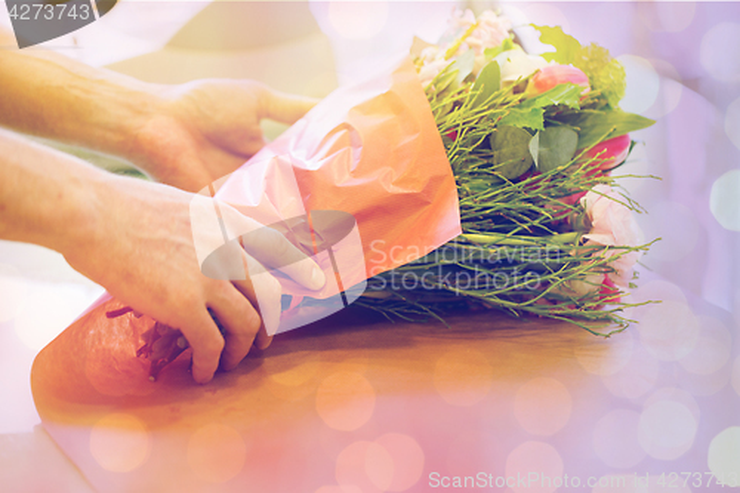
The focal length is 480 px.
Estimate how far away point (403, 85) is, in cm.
31.6
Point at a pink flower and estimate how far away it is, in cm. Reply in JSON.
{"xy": [613, 230], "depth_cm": 31.8}
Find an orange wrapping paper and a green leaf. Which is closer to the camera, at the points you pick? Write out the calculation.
Orange wrapping paper: pixel (284, 185), depth ≈ 29.9 cm
Green leaf: pixel (603, 125), depth ≈ 33.7 cm
Comparison: 29.9 < 33.7
Closer: orange wrapping paper
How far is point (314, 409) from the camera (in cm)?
26.0
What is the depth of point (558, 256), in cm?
33.5
